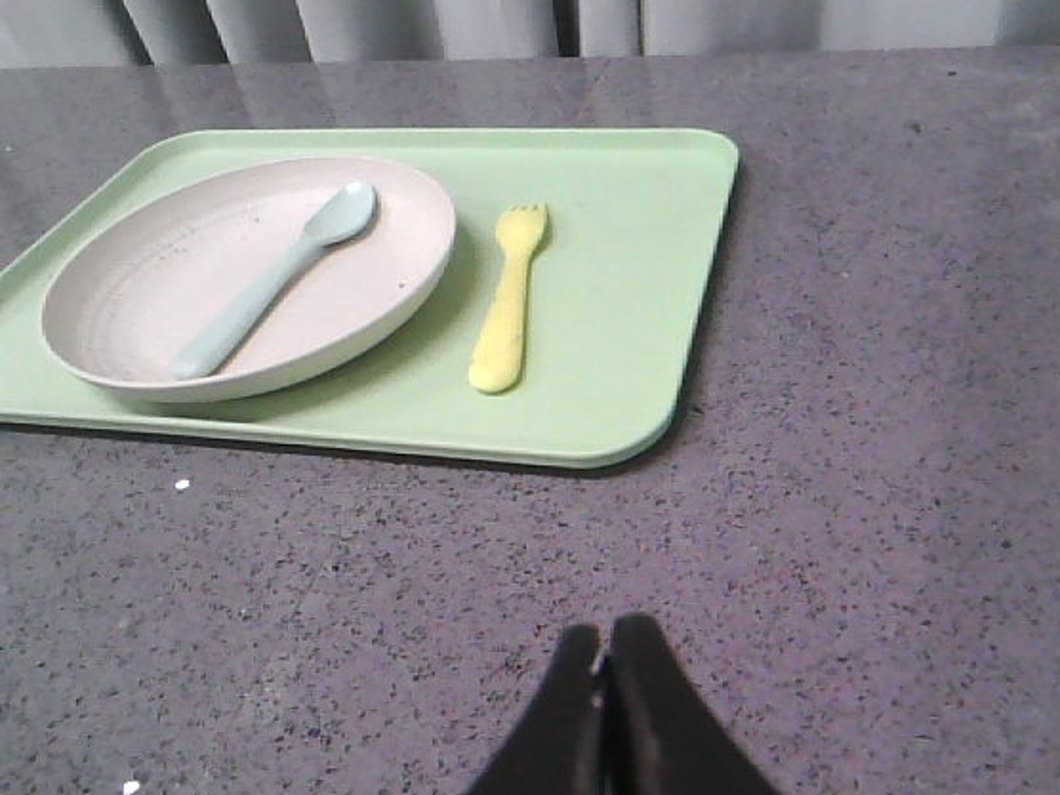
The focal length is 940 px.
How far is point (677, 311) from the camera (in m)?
0.425
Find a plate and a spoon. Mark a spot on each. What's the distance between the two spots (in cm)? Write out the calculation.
Plate: pixel (155, 277), depth ≈ 48.7 cm
Spoon: pixel (346, 214), depth ≈ 50.1 cm
Gap in the image plane ≈ 10.1 cm
Depth gap = 50.1 - 48.7 = 1.4 cm
Distance = sqrt(gap in the image plane^2 + depth gap^2) = sqrt(10.1^2 + 1.4^2) = 10.2 cm
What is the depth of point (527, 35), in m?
0.669
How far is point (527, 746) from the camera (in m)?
0.084
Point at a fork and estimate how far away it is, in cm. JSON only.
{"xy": [498, 353], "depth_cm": 41.0}
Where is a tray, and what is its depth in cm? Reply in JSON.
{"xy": [637, 199], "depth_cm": 50.4}
